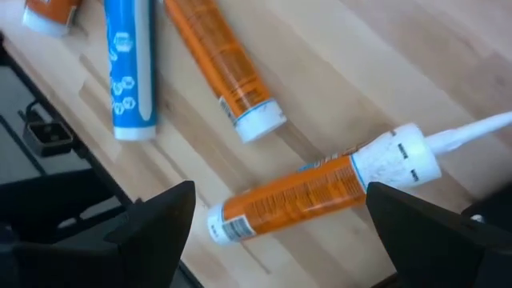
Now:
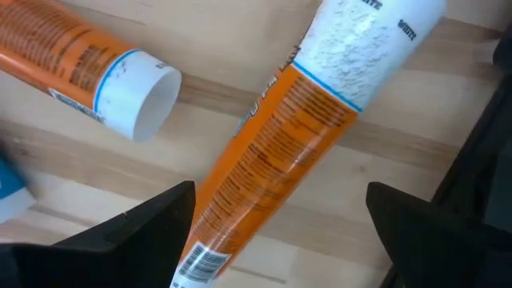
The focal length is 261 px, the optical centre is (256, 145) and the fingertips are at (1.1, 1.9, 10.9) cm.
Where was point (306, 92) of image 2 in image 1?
[349, 174]
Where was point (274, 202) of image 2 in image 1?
[298, 218]
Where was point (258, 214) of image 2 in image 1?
[285, 220]
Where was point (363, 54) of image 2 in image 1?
[387, 174]
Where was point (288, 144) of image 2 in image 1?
[325, 194]
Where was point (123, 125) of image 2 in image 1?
[246, 134]
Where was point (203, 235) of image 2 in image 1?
[249, 213]
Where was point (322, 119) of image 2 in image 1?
[348, 191]
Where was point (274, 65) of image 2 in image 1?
[342, 146]
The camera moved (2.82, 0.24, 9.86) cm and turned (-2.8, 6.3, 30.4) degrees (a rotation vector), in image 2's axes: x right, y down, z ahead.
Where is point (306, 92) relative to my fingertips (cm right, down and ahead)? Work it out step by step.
Same point in image 1: (349, 174)
Lens distortion: small
With the camera's turn undone = (349, 174) rotated by (2.8, -6.3, -30.4) degrees = (318, 119)
Shift in y = 119 - 92 = 27 px
Pixels from centre = 119 - 145 = -26 px
Depth = (focal length * move down - pixels from centre * move ahead) / shift = (261 * 0.24 - (-26) * 9.86) / 27 = (62.64 - (-256.36)) / 27 = 319 / 27 = 11.8 cm
Right of the camera = (x - centre x) * depth / focal length = (306 - 256) * 11.8 / 261 = 2.3 cm
Down from the camera = (y - centre y) * depth / focal length = (92 - 145) * 11.8 / 261 = -2.4 cm
From the fingertips = (right, down, depth) - fingertips = (2.3, -2.4, 11.8) - (1.1, 1.9, 10.9) = (1.2, -4.3, 0.9) cm
Would closing now pinch that exact spot? no
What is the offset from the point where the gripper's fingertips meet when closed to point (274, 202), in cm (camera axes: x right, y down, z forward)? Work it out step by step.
Same point in image 1: (298, 218)
Lens distortion: small
With the camera's turn undone = (298, 218) rotated by (2.8, -6.3, -30.4) degrees = (297, 181)
Shift in x = 297 - 274 = 23 px
Pixels from centre = 297 - 256 = 41 px
Depth = (focal length * move right - pixels from centre * move ahead) / shift = (261 * 2.82 - 41 * 9.86) / 23 = (736.02 - 404.26) / 23 = 331.76 / 23 = 14.4 cm
Right of the camera = (x - centre x) * depth / focal length = (274 - 256) * 14.4 / 261 = 1.0 cm
Down from the camera = (y - centre y) * depth / focal length = (202 - 145) * 14.4 / 261 = 3.1 cm
From the fingertips = (right, down, depth) - fingertips = (1.0, 3.1, 14.4) - (1.1, 1.9, 10.9) = (-0.1, 1.2, 3.5) cm
Would closing now pinch that exact spot? no
